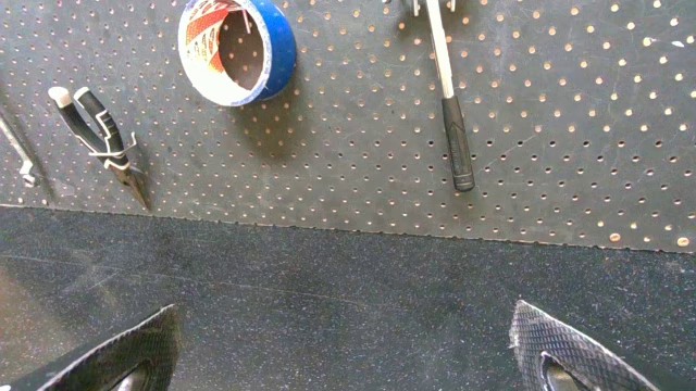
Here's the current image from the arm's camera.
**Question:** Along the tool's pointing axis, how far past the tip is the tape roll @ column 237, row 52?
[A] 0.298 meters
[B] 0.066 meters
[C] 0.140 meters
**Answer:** A

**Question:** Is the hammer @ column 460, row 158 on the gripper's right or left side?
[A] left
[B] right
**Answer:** B

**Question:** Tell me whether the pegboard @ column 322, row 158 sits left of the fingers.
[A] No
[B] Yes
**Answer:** B

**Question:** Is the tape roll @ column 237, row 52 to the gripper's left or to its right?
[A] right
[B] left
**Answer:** B

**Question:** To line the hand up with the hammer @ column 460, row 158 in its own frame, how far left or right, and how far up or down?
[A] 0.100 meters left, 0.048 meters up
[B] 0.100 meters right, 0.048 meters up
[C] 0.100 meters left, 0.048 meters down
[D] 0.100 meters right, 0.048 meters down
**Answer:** D

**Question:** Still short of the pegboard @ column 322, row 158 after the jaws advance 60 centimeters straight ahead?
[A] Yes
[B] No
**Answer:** B

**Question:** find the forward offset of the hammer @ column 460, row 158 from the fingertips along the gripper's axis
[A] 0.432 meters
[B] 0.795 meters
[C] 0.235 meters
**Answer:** C

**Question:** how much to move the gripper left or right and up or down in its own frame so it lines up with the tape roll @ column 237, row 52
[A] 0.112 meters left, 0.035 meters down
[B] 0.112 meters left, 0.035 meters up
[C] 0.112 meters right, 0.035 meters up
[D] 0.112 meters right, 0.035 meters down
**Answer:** B

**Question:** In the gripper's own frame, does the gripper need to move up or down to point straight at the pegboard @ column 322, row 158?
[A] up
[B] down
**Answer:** B

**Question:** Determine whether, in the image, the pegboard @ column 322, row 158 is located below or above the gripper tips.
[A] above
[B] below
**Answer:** A

